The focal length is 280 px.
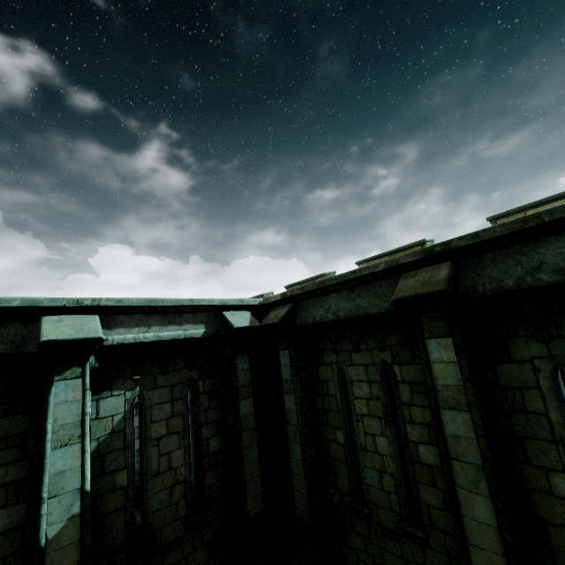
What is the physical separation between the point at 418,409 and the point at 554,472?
5.15ft

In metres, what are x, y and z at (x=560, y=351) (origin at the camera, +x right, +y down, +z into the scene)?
(3.21, 0.80, 3.27)

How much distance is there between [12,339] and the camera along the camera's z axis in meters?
4.18

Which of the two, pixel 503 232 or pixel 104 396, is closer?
pixel 503 232

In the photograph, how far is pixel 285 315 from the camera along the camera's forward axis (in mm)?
5973

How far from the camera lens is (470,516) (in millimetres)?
3465

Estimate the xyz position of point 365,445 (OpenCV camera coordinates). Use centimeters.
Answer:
(151, 295, 512)

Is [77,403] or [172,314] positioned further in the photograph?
[172,314]

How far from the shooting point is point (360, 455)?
518 cm

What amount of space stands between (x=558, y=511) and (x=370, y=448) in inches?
96.2

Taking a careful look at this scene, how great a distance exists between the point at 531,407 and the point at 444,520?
215 centimetres

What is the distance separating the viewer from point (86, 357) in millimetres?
4465

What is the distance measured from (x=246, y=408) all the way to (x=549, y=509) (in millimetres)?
4762

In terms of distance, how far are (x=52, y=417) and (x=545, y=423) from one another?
647 centimetres

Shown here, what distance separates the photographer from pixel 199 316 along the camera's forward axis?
6117mm

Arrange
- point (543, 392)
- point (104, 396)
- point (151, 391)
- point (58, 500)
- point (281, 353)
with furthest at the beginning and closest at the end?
point (281, 353)
point (151, 391)
point (104, 396)
point (58, 500)
point (543, 392)

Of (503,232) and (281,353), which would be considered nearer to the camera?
(503,232)

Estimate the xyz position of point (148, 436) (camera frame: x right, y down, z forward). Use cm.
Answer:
(-245, 282, 518)

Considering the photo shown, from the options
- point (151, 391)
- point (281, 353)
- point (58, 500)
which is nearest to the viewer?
point (58, 500)

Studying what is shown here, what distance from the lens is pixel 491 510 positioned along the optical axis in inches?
131

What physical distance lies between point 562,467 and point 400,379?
1.99 metres

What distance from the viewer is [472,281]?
12.4 ft

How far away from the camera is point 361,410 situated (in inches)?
205
